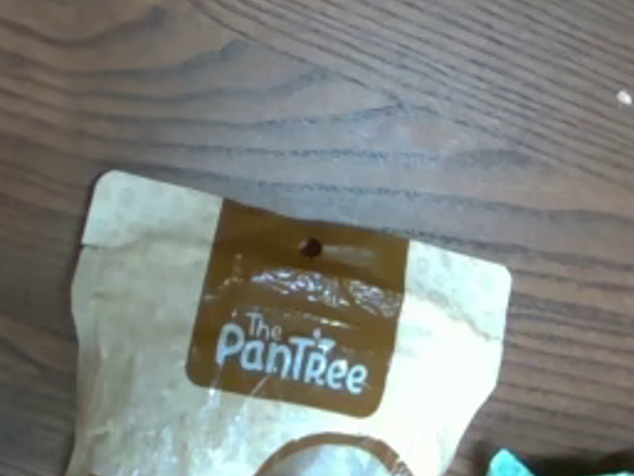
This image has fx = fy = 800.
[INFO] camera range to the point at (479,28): 12 inches
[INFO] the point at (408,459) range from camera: 11 inches
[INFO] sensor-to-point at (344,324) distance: 11 inches
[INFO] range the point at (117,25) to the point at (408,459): 7 inches
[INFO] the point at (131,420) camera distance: 10 inches
